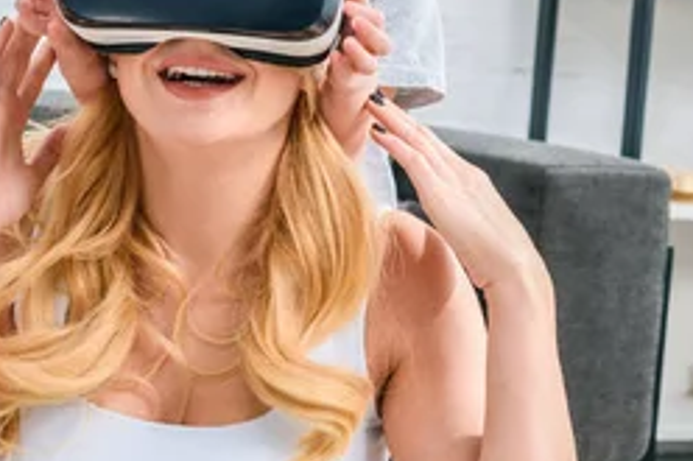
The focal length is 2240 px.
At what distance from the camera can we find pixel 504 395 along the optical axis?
1257mm

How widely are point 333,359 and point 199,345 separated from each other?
0.08 metres

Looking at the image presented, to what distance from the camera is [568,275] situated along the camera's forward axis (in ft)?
9.15

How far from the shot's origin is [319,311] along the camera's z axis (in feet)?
4.31

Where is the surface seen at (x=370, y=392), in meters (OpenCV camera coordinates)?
(0.01, 0.09, 1.30)

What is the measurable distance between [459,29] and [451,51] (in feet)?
0.15

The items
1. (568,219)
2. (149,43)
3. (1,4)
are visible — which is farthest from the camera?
(1,4)

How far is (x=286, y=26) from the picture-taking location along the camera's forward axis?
3.70 ft

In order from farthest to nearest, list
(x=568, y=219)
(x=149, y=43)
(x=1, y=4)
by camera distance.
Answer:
1. (x=1, y=4)
2. (x=568, y=219)
3. (x=149, y=43)

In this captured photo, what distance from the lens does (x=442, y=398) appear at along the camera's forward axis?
4.31ft

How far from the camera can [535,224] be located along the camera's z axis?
2771 millimetres

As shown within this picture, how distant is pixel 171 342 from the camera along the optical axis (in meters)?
1.31

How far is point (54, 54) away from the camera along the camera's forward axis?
4.15ft

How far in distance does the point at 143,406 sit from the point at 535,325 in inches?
9.2

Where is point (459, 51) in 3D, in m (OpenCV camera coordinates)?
(0.19, -0.30, 3.74)

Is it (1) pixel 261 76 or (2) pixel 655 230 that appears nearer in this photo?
(1) pixel 261 76

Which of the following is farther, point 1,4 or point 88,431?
point 1,4

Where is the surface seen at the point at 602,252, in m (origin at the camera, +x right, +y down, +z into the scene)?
(0.32, 0.03, 2.80)

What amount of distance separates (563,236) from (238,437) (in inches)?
60.7

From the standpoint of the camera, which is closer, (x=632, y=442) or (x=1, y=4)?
(x=632, y=442)

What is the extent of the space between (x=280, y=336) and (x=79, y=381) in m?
0.12

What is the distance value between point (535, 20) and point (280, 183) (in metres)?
2.53

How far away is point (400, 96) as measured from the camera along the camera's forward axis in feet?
6.96
